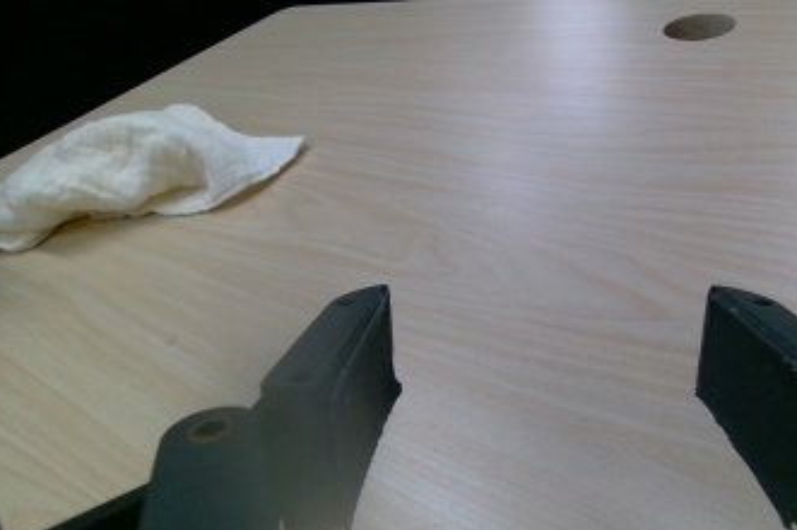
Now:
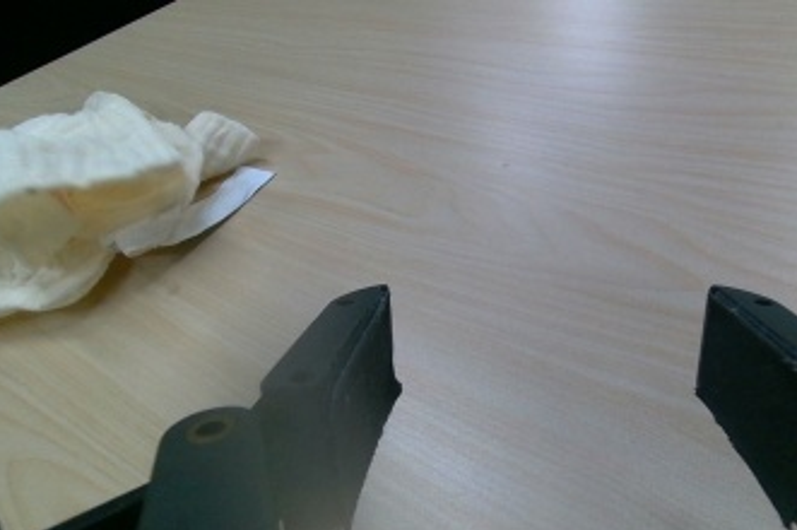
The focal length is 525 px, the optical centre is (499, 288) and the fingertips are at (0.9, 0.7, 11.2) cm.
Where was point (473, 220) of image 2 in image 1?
[452, 262]
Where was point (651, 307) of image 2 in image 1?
[621, 338]
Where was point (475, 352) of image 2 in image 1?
[454, 388]
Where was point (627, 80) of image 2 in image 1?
[598, 123]
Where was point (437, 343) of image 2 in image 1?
[417, 380]
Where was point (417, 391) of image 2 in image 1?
[400, 427]
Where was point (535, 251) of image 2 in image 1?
[511, 289]
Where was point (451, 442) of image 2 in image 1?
[432, 474]
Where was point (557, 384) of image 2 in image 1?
[531, 415]
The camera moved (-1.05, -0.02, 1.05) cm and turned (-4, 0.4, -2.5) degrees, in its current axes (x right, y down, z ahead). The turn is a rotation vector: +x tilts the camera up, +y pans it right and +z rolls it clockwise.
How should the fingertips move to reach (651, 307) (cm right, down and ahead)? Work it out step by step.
Match in image 1: (621, 338)
Lens distortion: small
Without the rotation = (621, 338) rotated by (4, -0.4, 2.5) degrees = (615, 306)
Disparity in x = 615 - 651 = -36 px
Pixels from centre = 615 - 499 = 116 px
Depth = (focal length * move right - pixels from centre * move ahead) / disparity = (525 * (-1.05) - 116 * 1.05) / (-36) = (-551.25 - 121.8) / (-36) = -673.05 / (-36) = 18.7 cm
Right of the camera = (x - centre x) * depth / focal length = (651 - 499) * 18.7 / 525 = 5.4 cm
Down from the camera = (y - centre y) * depth / focal length = (307 - 288) * 18.7 / 525 = 0.7 cm
From the fingertips = (right, down, depth) - fingertips = (5.4, 0.7, 18.7) - (0.9, 0.7, 11.2) = (4.5, 0.0, 7.5) cm
Between the fingers? no
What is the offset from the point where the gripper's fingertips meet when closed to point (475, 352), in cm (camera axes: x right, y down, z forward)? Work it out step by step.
Match in image 1: (454, 388)
Lens distortion: small
Without the rotation = (454, 388) rotated by (4, -0.4, 2.5) degrees = (447, 348)
Disparity in x = 447 - 475 = -28 px
Pixels from centre = 447 - 499 = -52 px
Depth = (focal length * move right - pixels from centre * move ahead) / disparity = (525 * (-1.05) - (-52) * 1.05) / (-28) = (-551.25 - (-54.6)) / (-28) = -496.65 / (-28) = 17.7 cm
Right of the camera = (x - centre x) * depth / focal length = (475 - 499) * 17.7 / 525 = -0.8 cm
Down from the camera = (y - centre y) * depth / focal length = (352 - 288) * 17.7 / 525 = 2.2 cm
From the fingertips = (right, down, depth) - fingertips = (-0.8, 2.2, 17.7) - (0.9, 0.7, 11.2) = (-1.7, 1.5, 6.5) cm
Between the fingers? no
